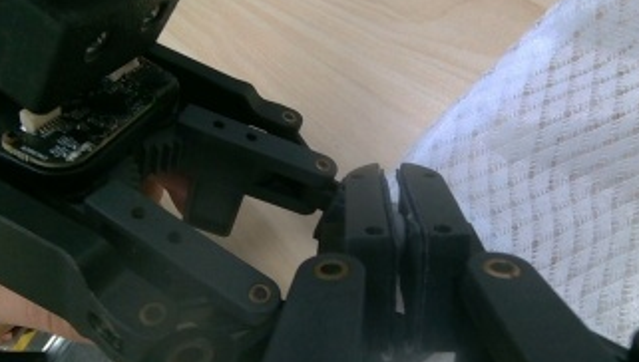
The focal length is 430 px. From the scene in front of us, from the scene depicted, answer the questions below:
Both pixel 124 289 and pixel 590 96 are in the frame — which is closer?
pixel 124 289

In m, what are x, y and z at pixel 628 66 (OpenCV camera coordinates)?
(0.097, -0.036, 0.128)

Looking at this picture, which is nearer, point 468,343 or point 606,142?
point 468,343

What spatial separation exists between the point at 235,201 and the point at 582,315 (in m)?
0.116

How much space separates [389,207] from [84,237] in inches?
2.39

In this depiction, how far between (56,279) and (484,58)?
0.173 meters

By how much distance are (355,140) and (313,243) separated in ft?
0.172

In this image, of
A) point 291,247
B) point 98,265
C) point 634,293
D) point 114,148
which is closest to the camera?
point 98,265

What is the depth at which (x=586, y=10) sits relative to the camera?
0.133 metres

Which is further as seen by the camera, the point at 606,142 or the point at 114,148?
the point at 606,142

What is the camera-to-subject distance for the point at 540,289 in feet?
0.236

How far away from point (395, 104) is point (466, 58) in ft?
0.124

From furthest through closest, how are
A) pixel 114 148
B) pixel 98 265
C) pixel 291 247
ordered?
pixel 291 247, pixel 114 148, pixel 98 265

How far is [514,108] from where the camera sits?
139 mm

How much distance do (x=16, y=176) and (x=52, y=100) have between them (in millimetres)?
15

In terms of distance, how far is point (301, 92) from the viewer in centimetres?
23.9

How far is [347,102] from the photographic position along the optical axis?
8.56 inches

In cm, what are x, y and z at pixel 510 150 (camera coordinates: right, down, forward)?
(6.4, -1.0, 14.0)

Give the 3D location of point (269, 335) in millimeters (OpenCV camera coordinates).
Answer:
(-8, 26, 74)

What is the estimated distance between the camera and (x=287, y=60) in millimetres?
256

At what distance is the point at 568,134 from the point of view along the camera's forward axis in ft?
0.445

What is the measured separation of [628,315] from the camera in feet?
0.399

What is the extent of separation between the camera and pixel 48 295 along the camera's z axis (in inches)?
2.91
